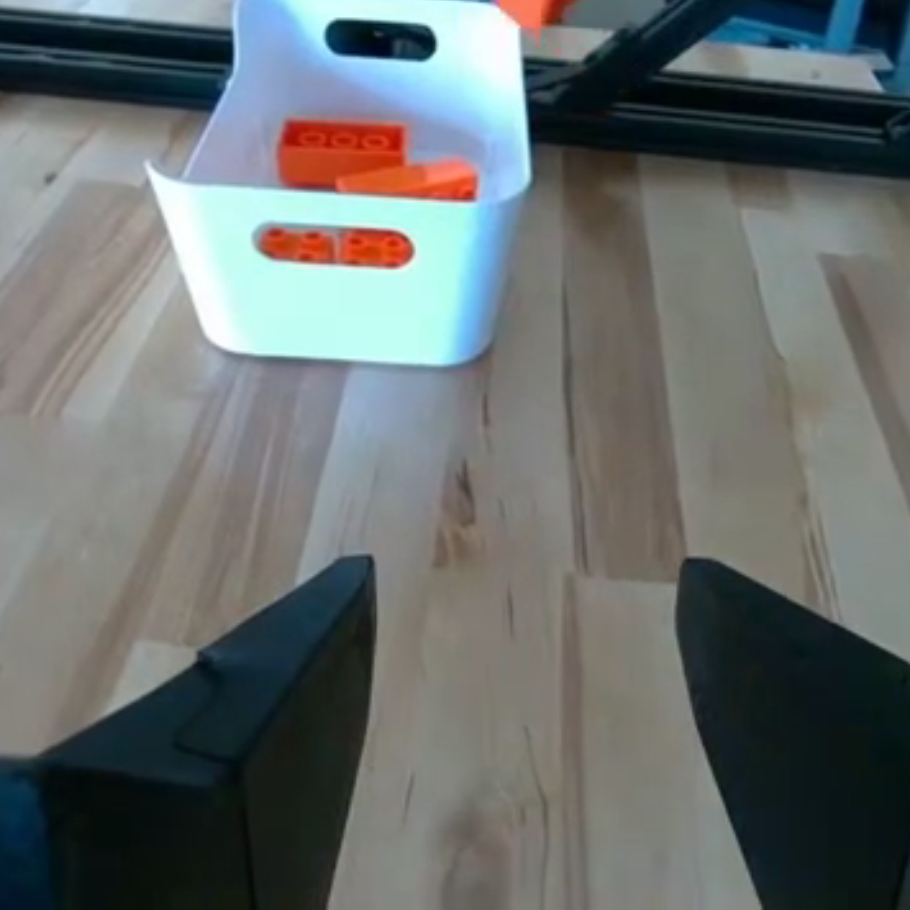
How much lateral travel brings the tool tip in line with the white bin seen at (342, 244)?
left: 6 cm
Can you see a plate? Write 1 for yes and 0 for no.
0
